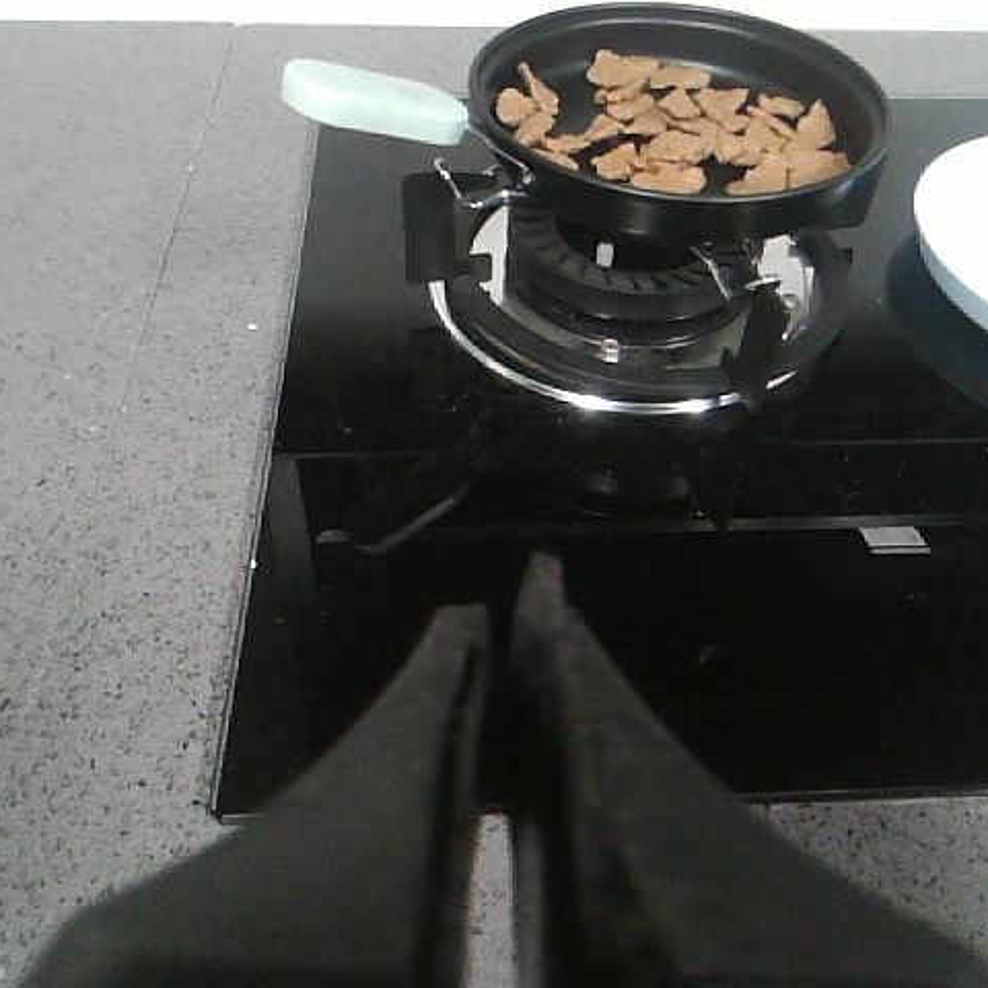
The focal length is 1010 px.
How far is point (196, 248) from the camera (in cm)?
46.5
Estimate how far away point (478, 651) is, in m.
0.103
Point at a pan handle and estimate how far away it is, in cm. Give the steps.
Location: (334, 93)
Edges: (283, 84), (466, 121)
Apparent size = √((466 − 283)² + (121 − 84)²) = 187 px
Physical size ≈ 6.1 cm
Distance = focal length × physical size ÷ apparent size = 1010 × 6.1 ÷ 187 = 32.9 cm
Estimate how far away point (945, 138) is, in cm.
56.1
